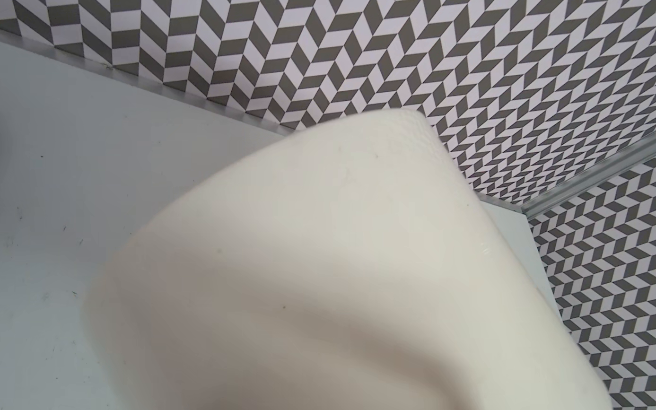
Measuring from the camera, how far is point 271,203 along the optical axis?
106 millimetres

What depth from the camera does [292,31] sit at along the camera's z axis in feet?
1.234

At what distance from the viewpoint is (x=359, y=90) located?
45.2 centimetres

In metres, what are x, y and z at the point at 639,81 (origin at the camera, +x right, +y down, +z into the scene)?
(0.461, -0.171, 0.497)

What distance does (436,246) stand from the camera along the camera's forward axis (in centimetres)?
12.1

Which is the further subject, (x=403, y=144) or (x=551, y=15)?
(x=551, y=15)

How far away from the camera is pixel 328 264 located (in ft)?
0.337

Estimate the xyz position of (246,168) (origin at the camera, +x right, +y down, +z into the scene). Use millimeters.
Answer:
(-27, -11, 108)

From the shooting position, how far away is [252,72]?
16.12 inches

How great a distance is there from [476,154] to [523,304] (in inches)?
20.35

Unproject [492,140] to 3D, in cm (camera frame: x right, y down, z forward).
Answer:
(28.7, -10.2, 57.3)

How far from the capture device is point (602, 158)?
2.163 ft

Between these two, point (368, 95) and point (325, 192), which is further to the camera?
point (368, 95)

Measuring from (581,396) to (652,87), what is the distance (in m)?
0.600

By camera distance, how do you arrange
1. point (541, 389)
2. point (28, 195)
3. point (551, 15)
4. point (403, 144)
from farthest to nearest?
point (551, 15)
point (28, 195)
point (403, 144)
point (541, 389)

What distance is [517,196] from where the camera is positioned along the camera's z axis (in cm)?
75.2

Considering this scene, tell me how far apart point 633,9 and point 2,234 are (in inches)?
26.60

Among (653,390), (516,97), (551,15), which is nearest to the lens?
(551,15)

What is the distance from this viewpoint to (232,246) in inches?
4.00

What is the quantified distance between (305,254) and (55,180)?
0.304m

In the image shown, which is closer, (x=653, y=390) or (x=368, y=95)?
(x=368, y=95)

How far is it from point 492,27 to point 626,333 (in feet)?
2.016

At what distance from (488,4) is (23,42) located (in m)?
0.487
